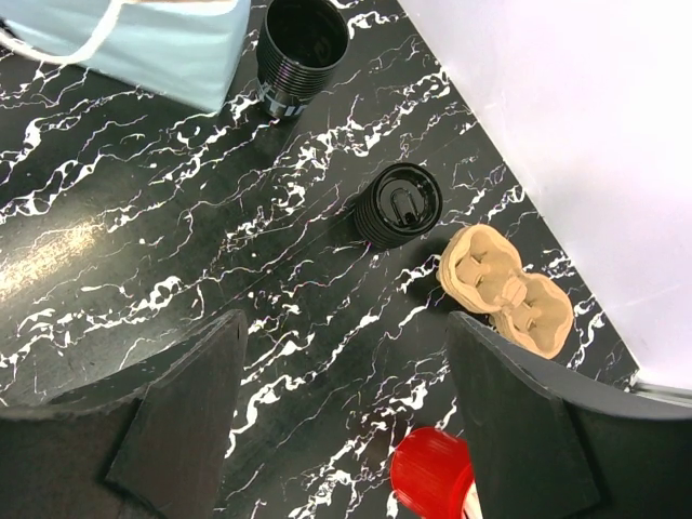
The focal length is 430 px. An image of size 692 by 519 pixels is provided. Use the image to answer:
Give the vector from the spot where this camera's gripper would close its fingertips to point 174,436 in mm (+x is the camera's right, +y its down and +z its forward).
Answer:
(-35, 17, -60)

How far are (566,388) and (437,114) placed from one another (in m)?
0.627

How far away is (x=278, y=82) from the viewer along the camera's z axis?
0.449 meters

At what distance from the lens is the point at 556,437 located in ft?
0.229

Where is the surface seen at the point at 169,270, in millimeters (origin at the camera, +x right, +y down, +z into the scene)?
(-208, 8, 486)

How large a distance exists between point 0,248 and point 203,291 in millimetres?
206

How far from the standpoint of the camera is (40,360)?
43.3 cm

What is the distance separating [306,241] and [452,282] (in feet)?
0.635

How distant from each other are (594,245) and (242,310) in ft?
1.743

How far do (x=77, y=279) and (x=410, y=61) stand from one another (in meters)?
0.538

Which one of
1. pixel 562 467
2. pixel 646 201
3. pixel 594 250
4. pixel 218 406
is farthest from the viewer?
pixel 594 250

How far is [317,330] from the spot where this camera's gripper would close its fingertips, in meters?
0.396

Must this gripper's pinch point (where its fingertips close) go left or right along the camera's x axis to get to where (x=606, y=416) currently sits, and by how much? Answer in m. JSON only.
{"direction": "right", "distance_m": 0.036}

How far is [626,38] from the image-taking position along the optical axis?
0.448m

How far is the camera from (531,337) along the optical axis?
608 mm

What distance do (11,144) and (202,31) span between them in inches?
9.46

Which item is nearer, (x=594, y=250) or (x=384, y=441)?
(x=384, y=441)

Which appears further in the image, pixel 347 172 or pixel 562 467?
pixel 347 172

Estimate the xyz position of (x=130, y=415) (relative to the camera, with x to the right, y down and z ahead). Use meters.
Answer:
(-0.037, 0.026, 0.071)

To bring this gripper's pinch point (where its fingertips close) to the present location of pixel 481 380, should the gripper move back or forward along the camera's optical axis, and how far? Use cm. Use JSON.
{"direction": "back", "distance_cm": 4.1}

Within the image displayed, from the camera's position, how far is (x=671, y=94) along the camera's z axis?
44.8 centimetres

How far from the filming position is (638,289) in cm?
63.5

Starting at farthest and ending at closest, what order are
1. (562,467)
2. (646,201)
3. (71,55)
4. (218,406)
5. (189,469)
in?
1. (646,201)
2. (71,55)
3. (218,406)
4. (189,469)
5. (562,467)

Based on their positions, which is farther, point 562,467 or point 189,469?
point 189,469

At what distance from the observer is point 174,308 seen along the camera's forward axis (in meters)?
0.483

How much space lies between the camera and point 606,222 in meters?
0.606

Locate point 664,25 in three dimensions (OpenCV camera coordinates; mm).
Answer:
(313, -238, 418)
